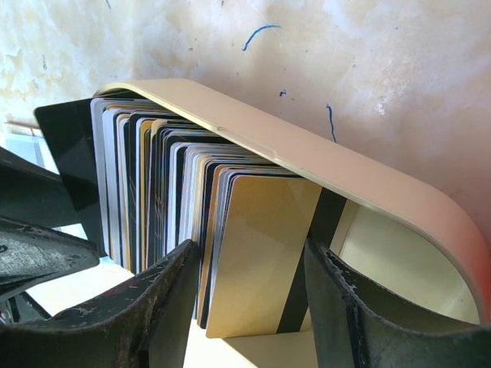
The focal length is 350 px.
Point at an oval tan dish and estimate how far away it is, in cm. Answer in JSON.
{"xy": [405, 218], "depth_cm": 10.2}
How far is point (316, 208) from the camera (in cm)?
13.8
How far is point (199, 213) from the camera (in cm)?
13.9
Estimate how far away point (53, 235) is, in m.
0.146
